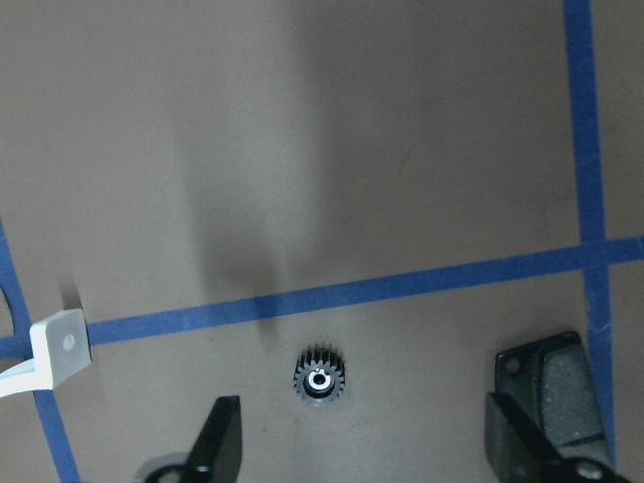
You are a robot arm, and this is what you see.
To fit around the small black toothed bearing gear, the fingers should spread 2.1 cm.
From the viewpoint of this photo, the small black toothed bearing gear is 19.6 cm away.
